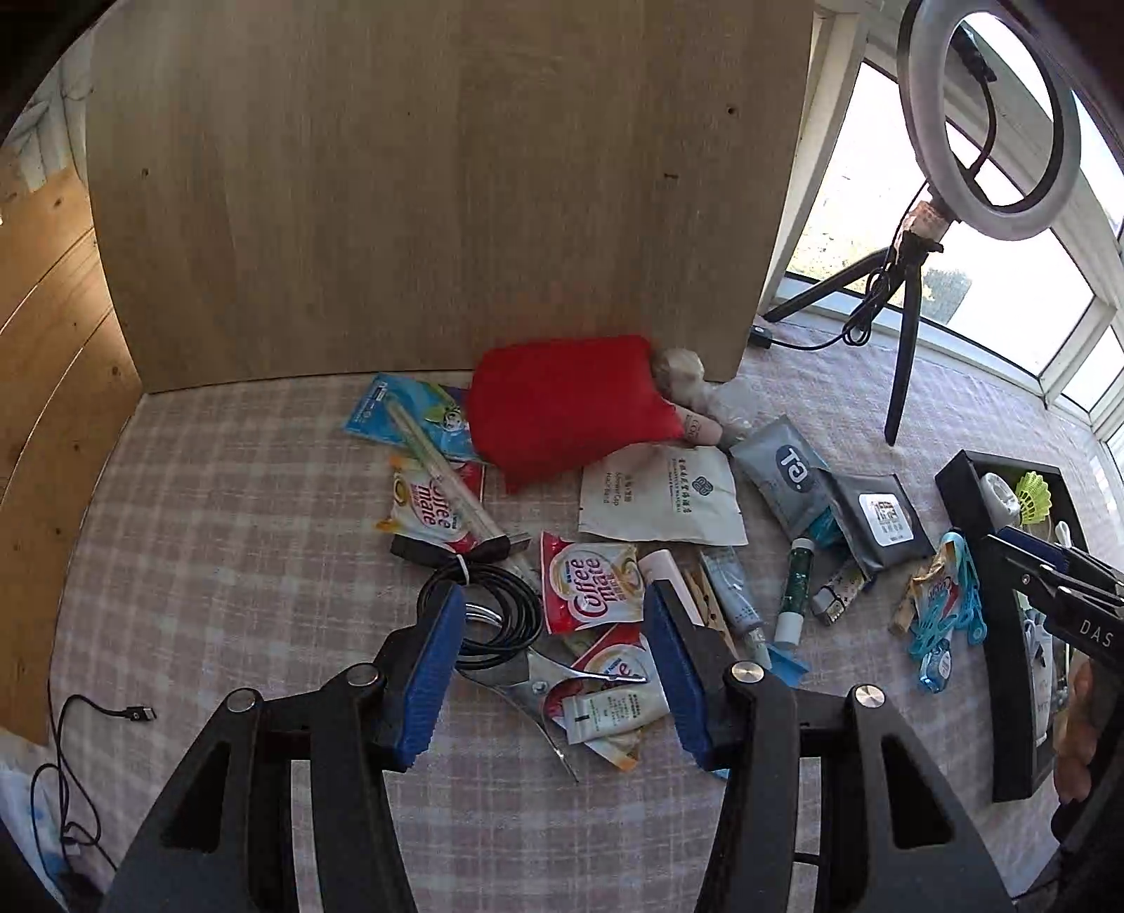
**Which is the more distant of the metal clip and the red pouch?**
The red pouch

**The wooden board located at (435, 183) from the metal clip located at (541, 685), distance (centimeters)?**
~27.9 cm

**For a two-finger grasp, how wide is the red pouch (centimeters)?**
~11.5 cm

